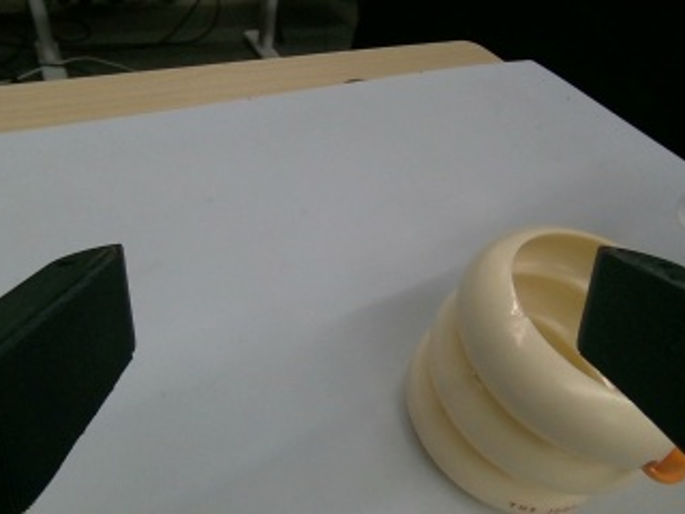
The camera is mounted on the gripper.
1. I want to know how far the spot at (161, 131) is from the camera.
13.8 inches
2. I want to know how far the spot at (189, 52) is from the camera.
64.4 inches
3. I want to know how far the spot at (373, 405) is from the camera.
9.4 inches
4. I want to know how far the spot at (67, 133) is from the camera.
12.8 inches
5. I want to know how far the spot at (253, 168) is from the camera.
13.5 inches
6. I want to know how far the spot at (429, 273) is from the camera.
12.2 inches
